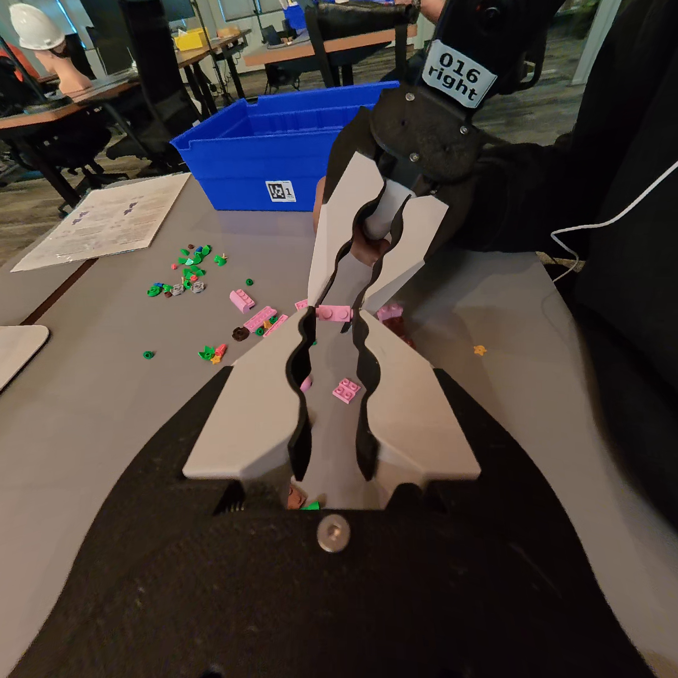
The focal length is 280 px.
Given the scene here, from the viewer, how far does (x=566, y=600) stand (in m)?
0.046

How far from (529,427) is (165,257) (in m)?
0.461

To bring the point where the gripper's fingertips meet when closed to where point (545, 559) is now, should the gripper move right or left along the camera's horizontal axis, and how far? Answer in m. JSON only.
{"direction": "right", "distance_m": 0.037}

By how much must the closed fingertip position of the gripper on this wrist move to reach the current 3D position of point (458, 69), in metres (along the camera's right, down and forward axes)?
(0.066, -0.135, 0.005)

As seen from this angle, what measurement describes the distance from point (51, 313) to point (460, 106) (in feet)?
1.576

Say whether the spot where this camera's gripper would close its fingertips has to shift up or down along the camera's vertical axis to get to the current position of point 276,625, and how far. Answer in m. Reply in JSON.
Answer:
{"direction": "down", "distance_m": 0.055}

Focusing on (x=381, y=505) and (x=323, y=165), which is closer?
(x=381, y=505)

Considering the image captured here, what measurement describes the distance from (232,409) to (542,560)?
0.243 ft

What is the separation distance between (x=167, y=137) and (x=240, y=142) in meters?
1.925

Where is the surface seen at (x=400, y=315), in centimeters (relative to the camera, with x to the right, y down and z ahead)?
(4.8, -1.9, 22.3)

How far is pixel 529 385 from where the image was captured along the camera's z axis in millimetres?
212

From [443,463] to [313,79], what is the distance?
16.628 feet

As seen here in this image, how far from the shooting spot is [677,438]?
14.8 cm

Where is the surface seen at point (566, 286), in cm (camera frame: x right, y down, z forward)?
(21.7, -5.0, 27.1)

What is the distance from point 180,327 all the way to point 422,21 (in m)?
2.236

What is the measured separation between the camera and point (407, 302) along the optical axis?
283mm

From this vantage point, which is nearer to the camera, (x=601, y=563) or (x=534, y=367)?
(x=601, y=563)

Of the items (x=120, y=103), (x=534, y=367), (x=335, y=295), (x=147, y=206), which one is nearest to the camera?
(x=534, y=367)

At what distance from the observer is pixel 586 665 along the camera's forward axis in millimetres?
38

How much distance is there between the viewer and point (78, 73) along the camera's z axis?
188.4 cm

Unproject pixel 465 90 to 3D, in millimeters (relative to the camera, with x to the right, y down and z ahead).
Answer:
(75, -146, 168)

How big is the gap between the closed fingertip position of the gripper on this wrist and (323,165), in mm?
290

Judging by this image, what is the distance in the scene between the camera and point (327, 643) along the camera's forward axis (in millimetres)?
39

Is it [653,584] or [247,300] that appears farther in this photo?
[247,300]

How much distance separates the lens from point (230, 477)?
63 mm

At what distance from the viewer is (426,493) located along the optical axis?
6.3cm

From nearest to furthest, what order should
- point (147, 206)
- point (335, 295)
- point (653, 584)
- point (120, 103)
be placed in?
point (653, 584) < point (335, 295) < point (147, 206) < point (120, 103)
